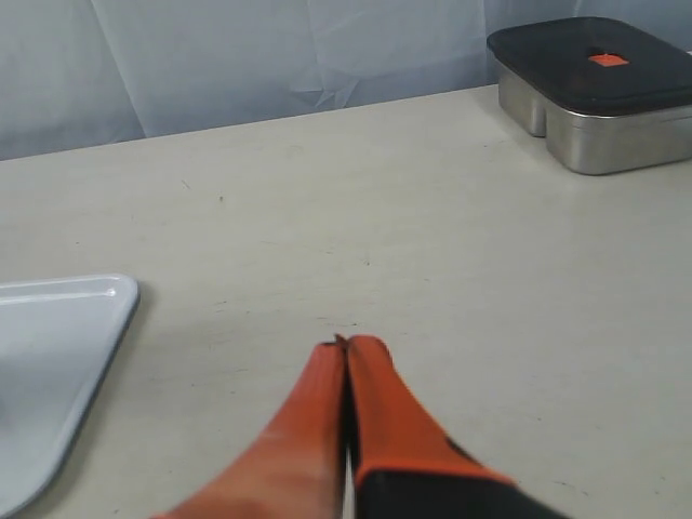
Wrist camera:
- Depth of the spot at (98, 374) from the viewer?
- Approximately 34 centimetres.
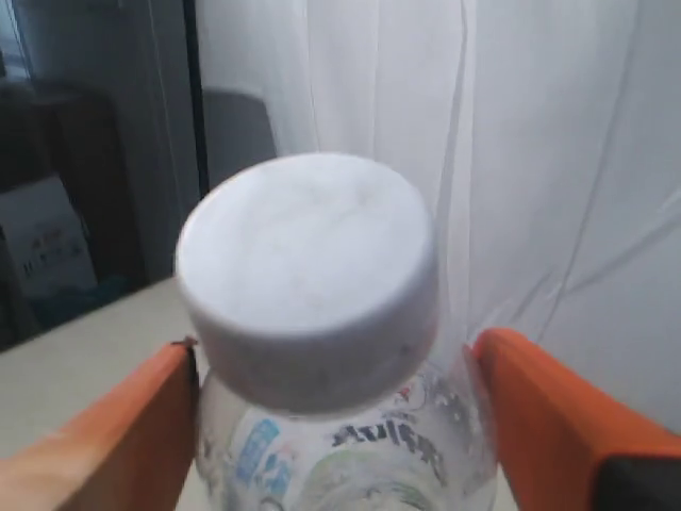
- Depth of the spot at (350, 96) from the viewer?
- Approximately 64 centimetres.
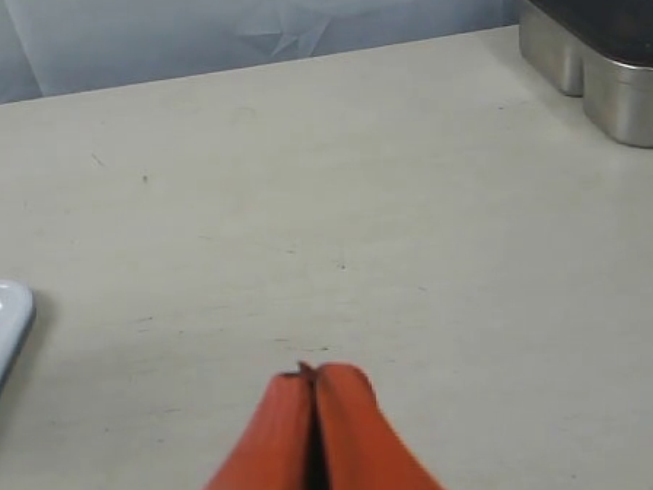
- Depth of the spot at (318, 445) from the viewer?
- Approximately 10 centimetres.
